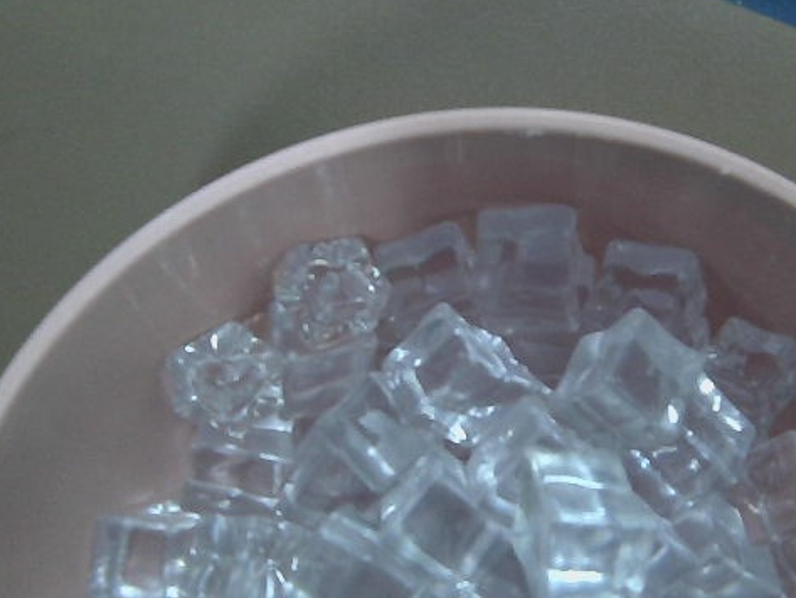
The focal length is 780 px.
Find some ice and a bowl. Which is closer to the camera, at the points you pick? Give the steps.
Ice: at (658, 280), depth ≈ 17.9 cm
Bowl: at (74, 440), depth ≈ 15.1 cm
Comparison: 15.1 < 17.9
Closer to the camera: bowl
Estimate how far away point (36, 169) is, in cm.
21.8
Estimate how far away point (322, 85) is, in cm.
21.9
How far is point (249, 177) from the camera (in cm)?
12.4
